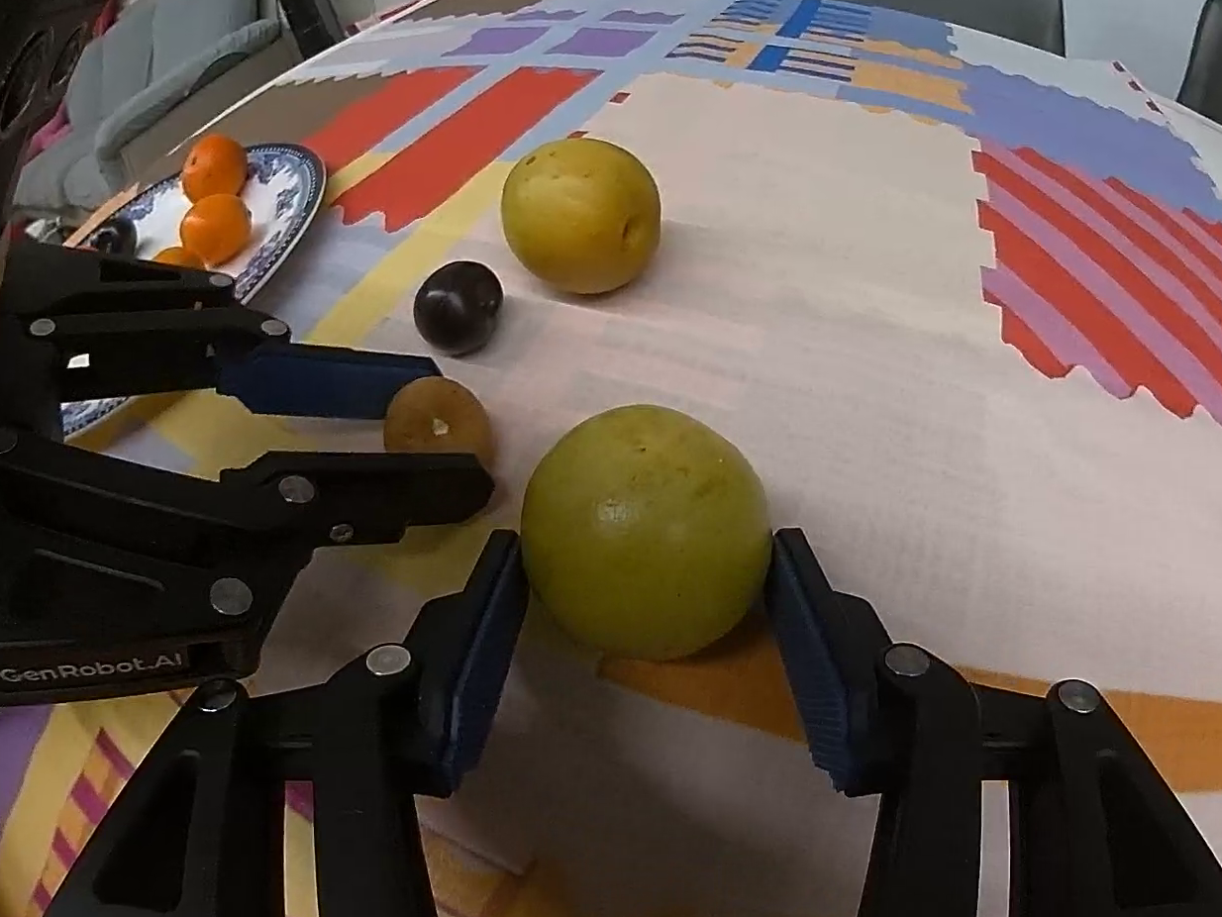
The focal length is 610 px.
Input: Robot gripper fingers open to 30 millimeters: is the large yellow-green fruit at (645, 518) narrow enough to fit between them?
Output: No
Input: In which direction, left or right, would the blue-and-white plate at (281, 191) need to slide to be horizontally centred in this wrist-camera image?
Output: Right
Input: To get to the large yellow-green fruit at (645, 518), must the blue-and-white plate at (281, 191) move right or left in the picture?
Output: Right
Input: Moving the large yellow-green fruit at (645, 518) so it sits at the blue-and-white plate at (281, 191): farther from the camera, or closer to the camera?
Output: Farther
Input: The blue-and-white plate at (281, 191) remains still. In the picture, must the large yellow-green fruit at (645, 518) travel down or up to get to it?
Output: Up
